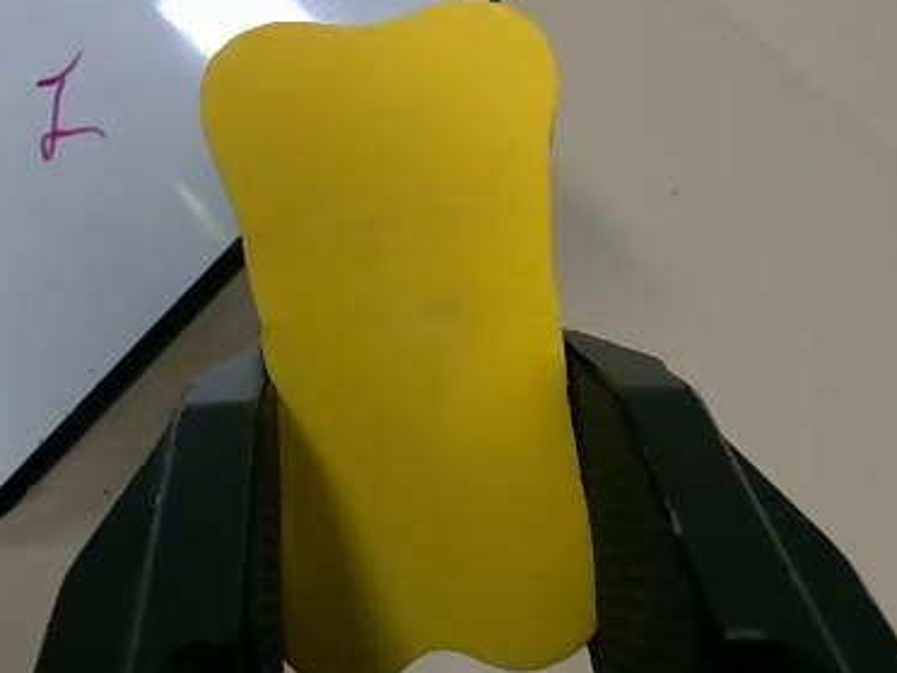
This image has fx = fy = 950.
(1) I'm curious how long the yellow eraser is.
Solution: about 6.1 cm
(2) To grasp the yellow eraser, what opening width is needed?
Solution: about 2.8 cm
